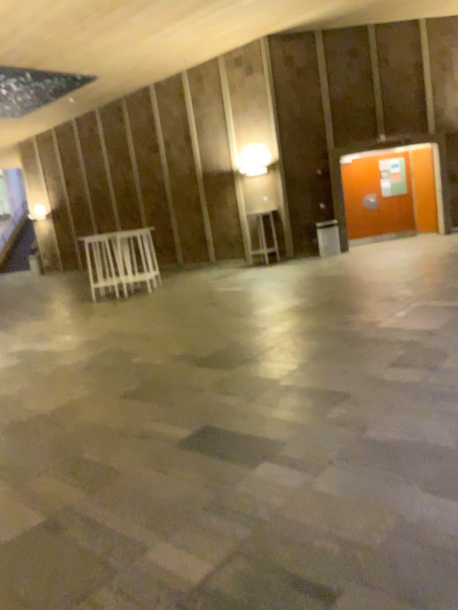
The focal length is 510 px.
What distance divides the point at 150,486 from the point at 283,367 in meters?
1.78

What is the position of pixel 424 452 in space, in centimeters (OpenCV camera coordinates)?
(92, 73, 241)

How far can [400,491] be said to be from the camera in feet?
6.95

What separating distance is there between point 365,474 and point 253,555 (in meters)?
0.69

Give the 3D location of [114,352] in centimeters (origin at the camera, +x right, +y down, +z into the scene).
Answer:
(-109, 52, 493)

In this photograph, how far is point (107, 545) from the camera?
2043 mm

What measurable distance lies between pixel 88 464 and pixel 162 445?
1.35 ft

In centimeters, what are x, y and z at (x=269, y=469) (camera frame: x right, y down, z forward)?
(20, 82, 246)

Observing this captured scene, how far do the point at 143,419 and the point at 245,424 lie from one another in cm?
72

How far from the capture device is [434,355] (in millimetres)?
3701

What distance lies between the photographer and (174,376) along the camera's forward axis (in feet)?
13.5

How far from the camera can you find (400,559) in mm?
1711

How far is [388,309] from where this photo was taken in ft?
16.4

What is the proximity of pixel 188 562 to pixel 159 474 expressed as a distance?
752mm

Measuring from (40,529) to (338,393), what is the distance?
1900 mm

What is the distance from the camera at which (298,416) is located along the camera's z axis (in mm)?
3021

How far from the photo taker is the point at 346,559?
175 centimetres

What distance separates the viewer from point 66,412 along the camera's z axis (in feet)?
12.1
